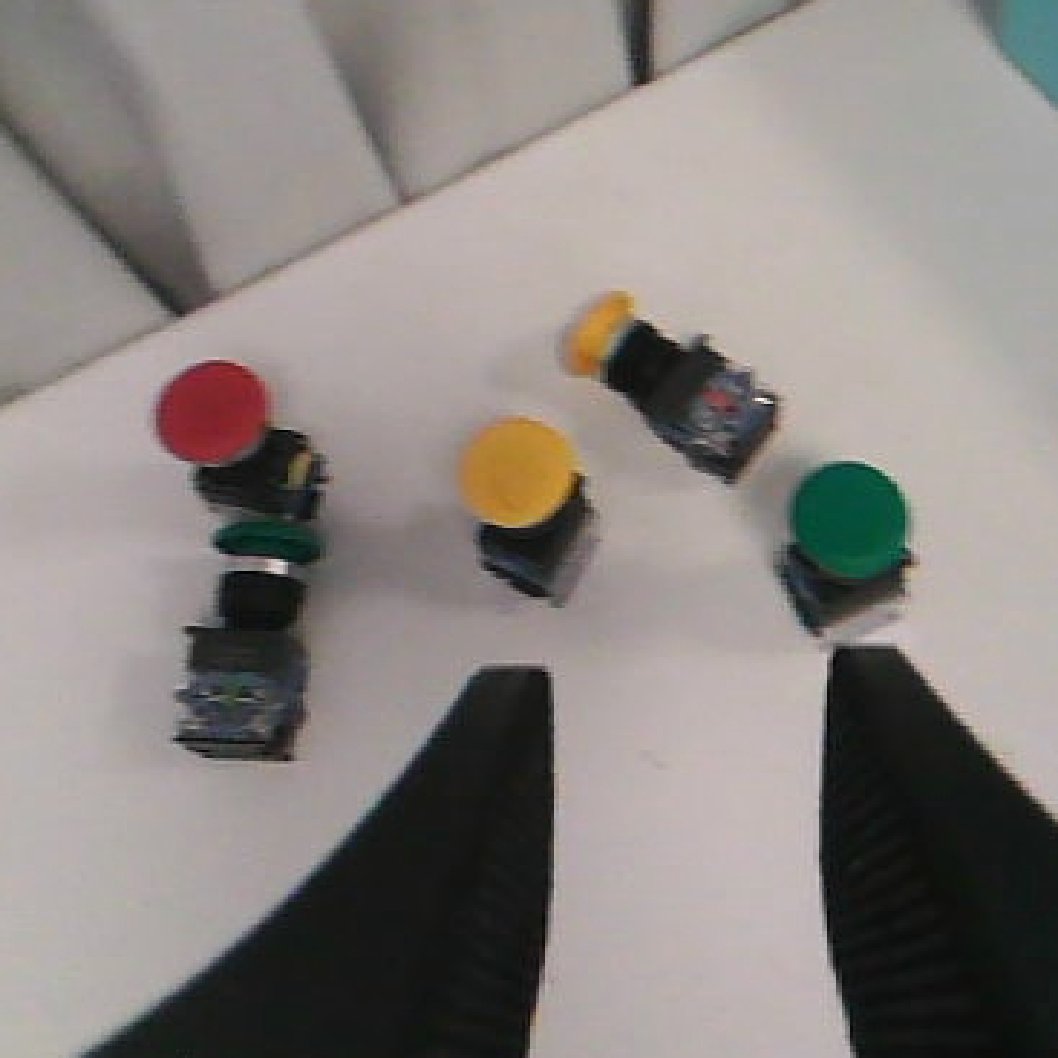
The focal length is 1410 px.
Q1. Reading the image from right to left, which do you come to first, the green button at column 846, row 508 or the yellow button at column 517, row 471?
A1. The green button.

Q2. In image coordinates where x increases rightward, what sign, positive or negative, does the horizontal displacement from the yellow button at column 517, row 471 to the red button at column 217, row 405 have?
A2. Negative.

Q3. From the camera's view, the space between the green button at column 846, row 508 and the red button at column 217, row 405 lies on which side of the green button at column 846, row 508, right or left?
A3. Left.

